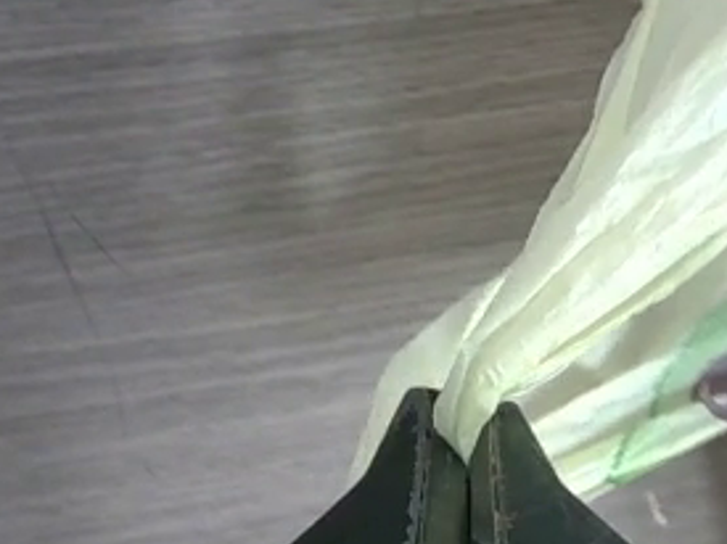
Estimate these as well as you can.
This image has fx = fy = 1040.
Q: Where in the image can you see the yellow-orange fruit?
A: yellow-orange fruit not visible
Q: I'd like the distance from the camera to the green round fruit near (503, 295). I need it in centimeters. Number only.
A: no green round fruit in this image
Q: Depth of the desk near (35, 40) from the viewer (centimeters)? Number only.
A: 21.0
